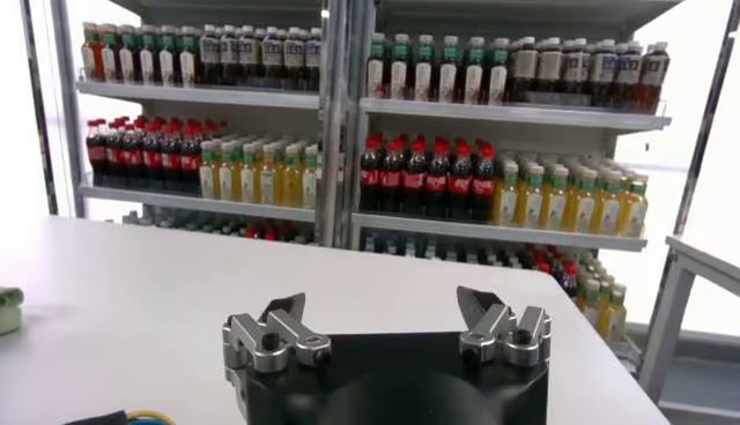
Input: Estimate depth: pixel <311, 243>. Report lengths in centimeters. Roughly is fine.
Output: Around 131 centimeters.
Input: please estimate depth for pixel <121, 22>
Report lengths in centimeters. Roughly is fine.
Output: Around 172 centimeters.
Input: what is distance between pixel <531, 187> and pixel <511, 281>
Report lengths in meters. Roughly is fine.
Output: Somewhere around 0.61 meters.
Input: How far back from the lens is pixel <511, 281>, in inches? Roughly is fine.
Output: Somewhere near 24 inches.
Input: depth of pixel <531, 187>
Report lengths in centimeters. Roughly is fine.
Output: I'd say 113 centimeters.
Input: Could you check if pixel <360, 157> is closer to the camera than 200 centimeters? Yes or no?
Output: yes
